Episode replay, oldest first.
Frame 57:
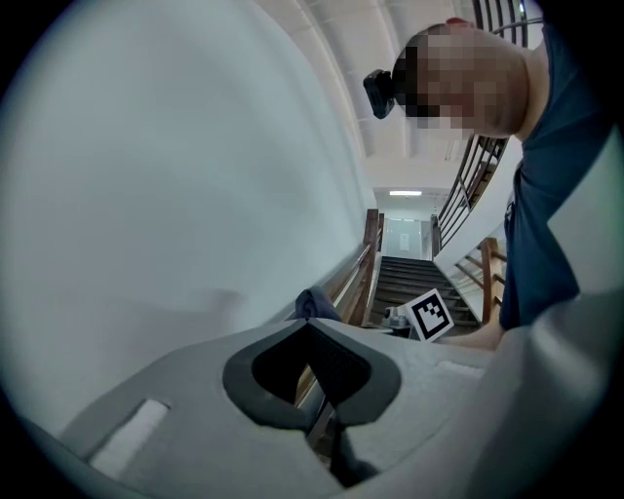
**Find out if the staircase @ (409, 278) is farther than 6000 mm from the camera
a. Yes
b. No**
b. No

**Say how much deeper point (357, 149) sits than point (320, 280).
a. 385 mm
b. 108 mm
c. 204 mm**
a. 385 mm

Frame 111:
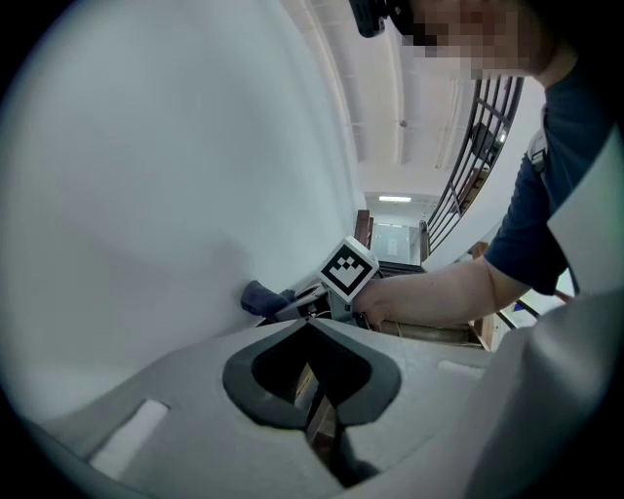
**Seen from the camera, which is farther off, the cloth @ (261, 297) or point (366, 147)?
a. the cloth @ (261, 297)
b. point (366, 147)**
b. point (366, 147)

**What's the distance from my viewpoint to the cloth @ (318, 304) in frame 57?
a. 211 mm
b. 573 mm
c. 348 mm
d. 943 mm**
a. 211 mm

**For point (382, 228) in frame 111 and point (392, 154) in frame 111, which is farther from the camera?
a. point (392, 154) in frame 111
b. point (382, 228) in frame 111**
b. point (382, 228) in frame 111

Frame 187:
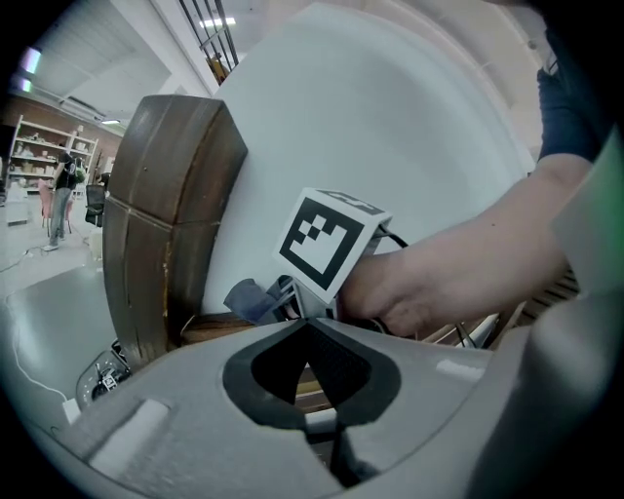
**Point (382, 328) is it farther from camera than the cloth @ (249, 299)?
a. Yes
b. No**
b. No

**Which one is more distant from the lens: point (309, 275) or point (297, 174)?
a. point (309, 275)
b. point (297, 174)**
b. point (297, 174)

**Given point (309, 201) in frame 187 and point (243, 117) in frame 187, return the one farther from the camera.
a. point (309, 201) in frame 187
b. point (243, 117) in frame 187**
b. point (243, 117) in frame 187

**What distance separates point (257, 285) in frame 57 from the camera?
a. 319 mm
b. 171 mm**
a. 319 mm

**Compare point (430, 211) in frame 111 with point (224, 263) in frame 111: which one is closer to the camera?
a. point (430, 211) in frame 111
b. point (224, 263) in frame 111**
b. point (224, 263) in frame 111

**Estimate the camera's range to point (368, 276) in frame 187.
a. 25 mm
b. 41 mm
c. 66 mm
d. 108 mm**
d. 108 mm

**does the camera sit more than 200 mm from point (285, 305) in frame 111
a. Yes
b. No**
a. Yes

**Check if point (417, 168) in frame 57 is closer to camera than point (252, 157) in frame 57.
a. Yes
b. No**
b. No

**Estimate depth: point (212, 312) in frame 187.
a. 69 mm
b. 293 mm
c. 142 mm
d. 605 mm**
b. 293 mm

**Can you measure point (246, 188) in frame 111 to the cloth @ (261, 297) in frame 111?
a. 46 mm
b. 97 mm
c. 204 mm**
c. 204 mm

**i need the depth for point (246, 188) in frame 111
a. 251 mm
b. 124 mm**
a. 251 mm

